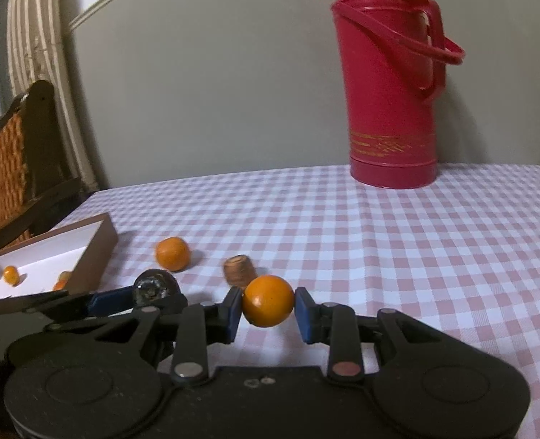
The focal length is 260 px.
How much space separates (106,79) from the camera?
54.3cm

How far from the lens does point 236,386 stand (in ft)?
0.166

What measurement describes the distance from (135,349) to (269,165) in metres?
0.521

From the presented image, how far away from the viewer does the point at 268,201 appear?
1.298 ft

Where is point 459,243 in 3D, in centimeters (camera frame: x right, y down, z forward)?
(20.0, 2.3, 23.1)

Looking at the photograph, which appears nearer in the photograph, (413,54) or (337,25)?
(413,54)

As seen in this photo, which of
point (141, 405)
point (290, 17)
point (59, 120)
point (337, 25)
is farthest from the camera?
point (59, 120)

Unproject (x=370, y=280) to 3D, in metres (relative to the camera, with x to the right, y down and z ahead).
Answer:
(0.086, 0.052, 0.214)

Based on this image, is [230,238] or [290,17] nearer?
[230,238]

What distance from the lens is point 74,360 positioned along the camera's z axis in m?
0.047

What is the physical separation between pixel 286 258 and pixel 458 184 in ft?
1.006

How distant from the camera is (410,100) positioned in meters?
0.302

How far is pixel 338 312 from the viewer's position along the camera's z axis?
91 millimetres

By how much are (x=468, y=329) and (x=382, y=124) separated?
0.287 meters

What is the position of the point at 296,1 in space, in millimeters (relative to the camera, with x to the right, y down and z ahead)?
(50, -409, 379)

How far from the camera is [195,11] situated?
424 millimetres

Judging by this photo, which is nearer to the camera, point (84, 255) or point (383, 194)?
point (84, 255)

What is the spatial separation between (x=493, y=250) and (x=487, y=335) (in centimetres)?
11.6

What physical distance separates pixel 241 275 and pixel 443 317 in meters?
0.169

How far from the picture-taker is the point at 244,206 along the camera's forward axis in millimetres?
392

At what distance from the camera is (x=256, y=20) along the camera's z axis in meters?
0.414

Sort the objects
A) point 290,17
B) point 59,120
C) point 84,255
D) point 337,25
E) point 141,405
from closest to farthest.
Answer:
point 141,405, point 84,255, point 337,25, point 290,17, point 59,120

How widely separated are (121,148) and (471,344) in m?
0.792
